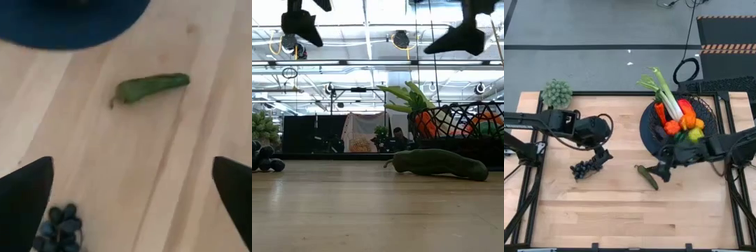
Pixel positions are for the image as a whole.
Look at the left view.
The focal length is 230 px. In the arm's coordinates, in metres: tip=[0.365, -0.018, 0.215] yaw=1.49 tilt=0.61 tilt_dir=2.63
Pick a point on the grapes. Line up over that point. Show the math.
Grapes: pixel (59, 224)
Spot straight below the gripper: (77, 172)
Gap right in the image ≈ -0.023 m
Gap up in the image ≈ -0.065 m
Image right, in the arm's axes = (cos(yaw), sin(yaw)) = (cos(1.49), sin(1.49)) = (0.081, 0.997)
Image up, in the arm's axes = (-sin(yaw), cos(yaw)) = (-0.997, 0.081)
Move = gap right × image right + gap up × image up = -0.023 × (0.081, 0.997) + (-0.065) × (-0.997, 0.081) = (0.063, -0.028) m
Target = tip + move = (0.365, -0.018) + (0.063, -0.028) = (0.428, -0.046) m
Distance to move = √(0.063² + (-0.028)²) = 0.069 m
Lined up to begin with (within 0.02 m)? 0.069 ≥ 0.02, so no
